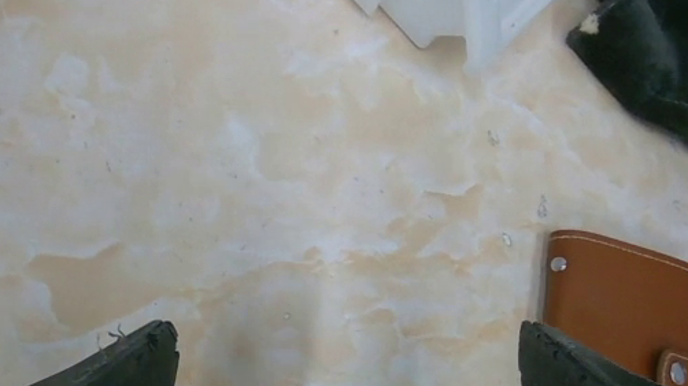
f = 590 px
range to the small brown leather card holder @ 628,299 from gripper tips = 15 cm
